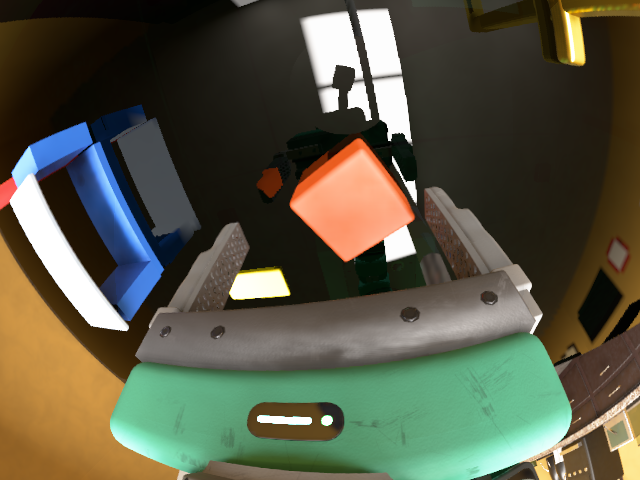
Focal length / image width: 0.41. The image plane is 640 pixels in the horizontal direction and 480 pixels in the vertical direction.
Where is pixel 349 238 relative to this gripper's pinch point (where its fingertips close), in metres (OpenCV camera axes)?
(0.012, 0.011, 0.008)

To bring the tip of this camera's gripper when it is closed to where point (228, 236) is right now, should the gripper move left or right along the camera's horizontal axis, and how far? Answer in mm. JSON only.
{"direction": "left", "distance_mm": 58}

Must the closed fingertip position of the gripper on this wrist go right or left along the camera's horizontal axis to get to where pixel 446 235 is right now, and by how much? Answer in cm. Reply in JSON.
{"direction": "right", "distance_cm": 5.2}

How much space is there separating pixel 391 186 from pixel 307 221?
0.053 metres

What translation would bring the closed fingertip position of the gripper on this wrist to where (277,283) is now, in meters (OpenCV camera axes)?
(-0.043, 0.050, 0.071)

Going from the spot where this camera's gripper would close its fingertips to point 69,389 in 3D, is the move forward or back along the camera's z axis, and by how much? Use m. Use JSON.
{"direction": "forward", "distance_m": 1.914}

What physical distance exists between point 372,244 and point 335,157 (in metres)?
0.058

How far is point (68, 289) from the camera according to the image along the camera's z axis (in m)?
0.151

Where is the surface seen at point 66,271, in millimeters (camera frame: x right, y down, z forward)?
(-199, 25, 136)

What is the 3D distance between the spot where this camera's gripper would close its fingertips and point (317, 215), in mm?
8

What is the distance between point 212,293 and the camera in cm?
11.4

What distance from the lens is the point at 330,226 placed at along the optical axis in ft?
0.513

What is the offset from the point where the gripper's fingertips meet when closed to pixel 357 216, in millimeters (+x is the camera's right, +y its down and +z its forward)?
(15, -2, -1)

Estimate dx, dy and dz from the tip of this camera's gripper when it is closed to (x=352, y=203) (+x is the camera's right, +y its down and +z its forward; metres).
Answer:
(0.012, -0.009, -0.005)

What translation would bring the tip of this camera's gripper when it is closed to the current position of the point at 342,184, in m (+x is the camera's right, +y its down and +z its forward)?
(0.006, -0.018, -0.011)

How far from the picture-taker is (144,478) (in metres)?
2.541

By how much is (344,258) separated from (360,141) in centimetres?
7.4

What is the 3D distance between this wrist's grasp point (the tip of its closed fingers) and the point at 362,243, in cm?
2.6

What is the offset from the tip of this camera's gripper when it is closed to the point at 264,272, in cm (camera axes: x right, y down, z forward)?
(-5.4, 4.0, 6.6)

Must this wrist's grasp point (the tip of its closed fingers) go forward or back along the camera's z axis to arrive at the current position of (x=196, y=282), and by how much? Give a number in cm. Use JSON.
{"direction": "back", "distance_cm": 4.2}
